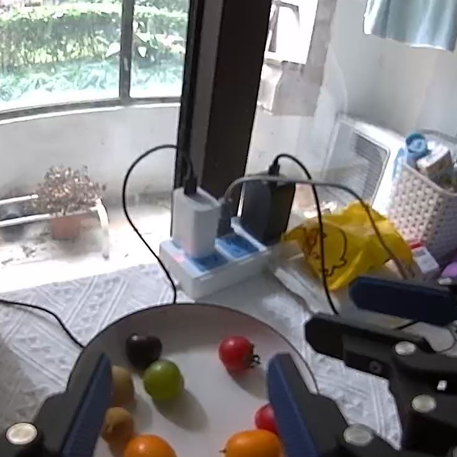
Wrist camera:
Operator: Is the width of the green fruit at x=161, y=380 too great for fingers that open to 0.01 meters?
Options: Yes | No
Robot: Yes
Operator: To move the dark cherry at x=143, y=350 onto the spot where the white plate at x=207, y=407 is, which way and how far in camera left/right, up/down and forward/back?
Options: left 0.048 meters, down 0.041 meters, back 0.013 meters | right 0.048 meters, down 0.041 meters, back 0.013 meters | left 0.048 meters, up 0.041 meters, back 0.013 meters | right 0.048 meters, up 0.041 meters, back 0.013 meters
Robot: right 0.048 meters, down 0.041 meters, back 0.013 meters
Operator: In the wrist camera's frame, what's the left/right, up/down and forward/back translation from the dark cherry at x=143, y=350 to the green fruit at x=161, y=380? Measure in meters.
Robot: right 0.015 meters, down 0.017 meters, back 0.022 meters
